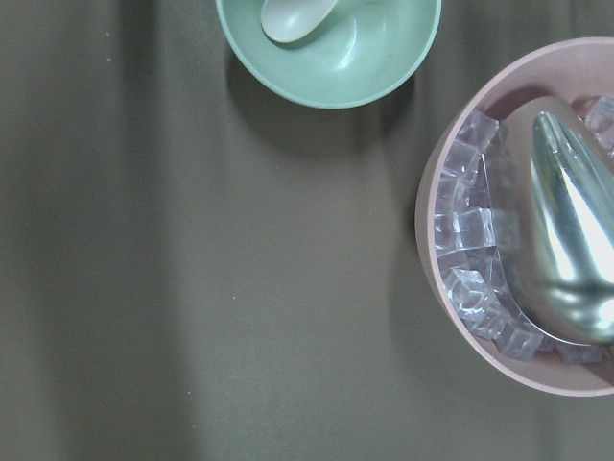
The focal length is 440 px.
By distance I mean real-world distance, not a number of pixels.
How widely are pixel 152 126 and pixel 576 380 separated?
31.2 cm

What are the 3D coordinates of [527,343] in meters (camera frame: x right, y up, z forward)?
(0.134, -0.070, 0.271)

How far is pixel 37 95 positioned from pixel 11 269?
117 millimetres

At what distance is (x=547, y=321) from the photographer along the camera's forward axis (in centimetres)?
25.8

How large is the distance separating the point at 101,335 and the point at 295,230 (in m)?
0.15

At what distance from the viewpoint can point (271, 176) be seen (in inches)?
12.44

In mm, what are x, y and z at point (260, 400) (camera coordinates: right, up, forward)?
(-35, -124, 323)

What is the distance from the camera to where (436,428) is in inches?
13.44

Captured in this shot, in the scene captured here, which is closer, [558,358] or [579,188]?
[579,188]

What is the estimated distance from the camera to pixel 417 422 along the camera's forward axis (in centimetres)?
33.9

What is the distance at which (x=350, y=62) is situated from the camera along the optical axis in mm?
310

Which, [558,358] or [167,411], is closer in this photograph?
[558,358]

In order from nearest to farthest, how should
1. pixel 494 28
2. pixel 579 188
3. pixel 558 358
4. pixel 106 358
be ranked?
pixel 579 188, pixel 558 358, pixel 106 358, pixel 494 28

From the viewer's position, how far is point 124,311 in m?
0.31

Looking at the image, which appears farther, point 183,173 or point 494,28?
point 494,28

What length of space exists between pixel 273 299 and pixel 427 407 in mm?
146

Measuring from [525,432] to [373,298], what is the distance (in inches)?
6.57

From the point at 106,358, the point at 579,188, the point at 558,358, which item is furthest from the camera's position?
the point at 106,358

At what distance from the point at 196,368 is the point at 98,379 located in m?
0.07

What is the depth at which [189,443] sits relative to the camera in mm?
318

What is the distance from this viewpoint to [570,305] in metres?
0.25

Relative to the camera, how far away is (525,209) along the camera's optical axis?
0.27 meters

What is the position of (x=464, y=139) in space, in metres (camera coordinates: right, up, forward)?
(0.094, 0.054, 0.267)
